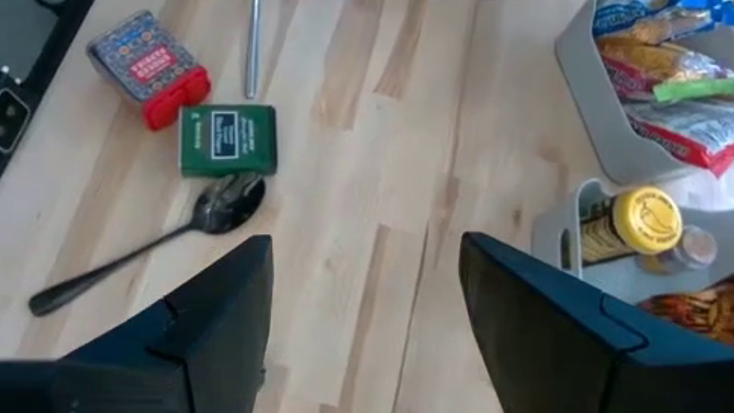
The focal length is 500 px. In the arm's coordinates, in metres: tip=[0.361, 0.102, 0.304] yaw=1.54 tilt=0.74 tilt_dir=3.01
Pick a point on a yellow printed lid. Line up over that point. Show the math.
Yellow printed lid: at (646, 218)
Going straight down, the gripper lands at: (307, 342)
Error right in the image: about 0.241 m
Error up in the image: about 0.081 m
Image right, in the arm's axes = (cos(yaw), sin(yaw)) = (cos(1.54), sin(1.54)) = (0.031, 1.000)
Image up, in the arm's axes = (-sin(yaw), cos(yaw)) = (-1.000, 0.031)
Move = error right * image right + error up * image up = 0.241 * (0.031, 1.000) + 0.081 * (-1.000, 0.031) = (-0.074, 0.244) m
New position = tip + move = (0.361, 0.102) + (-0.074, 0.244) = (0.287, 0.346) m
Length of the move = sqrt((-0.074)^2 + 0.244^2) = 0.255 m
Lined up before the move (within 0.02 m)? 0.255 >= 0.02, so no
